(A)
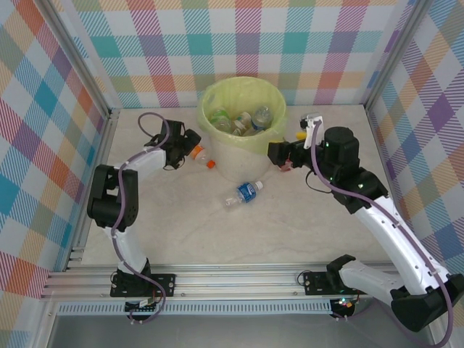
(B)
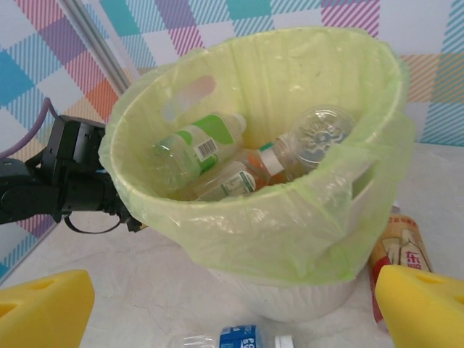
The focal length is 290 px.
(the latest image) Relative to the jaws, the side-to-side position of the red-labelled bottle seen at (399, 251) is 0.212 m to the right.
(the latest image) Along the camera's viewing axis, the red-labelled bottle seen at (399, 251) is 0.353 m out.
